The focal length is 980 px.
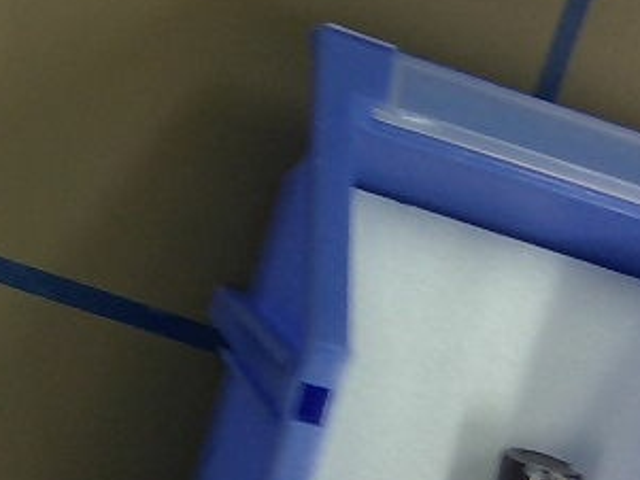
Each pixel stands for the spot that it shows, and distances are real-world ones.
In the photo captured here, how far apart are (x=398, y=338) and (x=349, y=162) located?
0.380 feet

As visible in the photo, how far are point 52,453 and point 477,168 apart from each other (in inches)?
7.77

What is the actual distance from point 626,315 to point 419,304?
0.086 meters

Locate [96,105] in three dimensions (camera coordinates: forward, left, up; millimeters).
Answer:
(369, 85, 52)

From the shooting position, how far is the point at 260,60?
0.382 m

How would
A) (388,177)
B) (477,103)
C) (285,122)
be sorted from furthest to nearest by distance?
(285,122) → (388,177) → (477,103)

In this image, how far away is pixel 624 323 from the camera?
0.416 m

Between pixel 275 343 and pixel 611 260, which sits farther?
pixel 611 260

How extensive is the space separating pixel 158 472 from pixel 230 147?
13.4 cm

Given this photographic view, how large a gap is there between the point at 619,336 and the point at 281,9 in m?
0.189

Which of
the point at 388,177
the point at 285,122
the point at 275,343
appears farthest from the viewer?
the point at 285,122

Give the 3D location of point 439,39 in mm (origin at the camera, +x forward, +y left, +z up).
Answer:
(399, -47, 81)

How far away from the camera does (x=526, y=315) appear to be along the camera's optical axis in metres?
0.406

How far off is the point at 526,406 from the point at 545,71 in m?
0.136

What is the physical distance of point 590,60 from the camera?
417 mm

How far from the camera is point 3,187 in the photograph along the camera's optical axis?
36.4cm

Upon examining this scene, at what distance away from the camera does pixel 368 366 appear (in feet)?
1.288

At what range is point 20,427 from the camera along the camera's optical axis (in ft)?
1.243

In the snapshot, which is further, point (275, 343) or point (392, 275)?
point (392, 275)

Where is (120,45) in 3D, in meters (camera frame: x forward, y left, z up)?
(0.368, 0.076, 0.075)

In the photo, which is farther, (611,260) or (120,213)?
(611,260)

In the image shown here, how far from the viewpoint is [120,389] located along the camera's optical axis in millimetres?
386

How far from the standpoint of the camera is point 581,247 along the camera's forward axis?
0.400 metres
